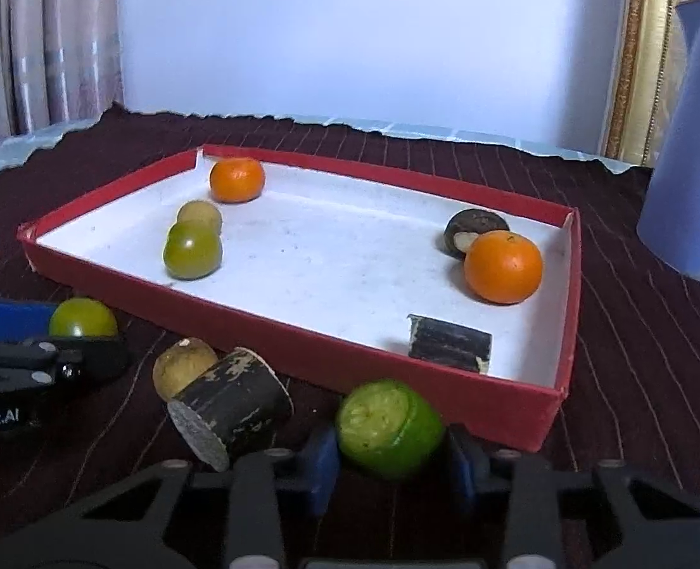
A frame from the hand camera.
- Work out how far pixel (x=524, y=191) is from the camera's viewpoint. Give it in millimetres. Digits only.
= 421
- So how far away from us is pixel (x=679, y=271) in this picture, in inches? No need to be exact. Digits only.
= 12
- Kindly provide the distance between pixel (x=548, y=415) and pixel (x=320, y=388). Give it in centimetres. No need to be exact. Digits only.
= 9
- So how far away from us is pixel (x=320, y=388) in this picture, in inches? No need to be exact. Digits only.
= 7
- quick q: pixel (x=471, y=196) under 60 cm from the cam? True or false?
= true
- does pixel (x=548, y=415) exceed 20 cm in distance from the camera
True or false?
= false
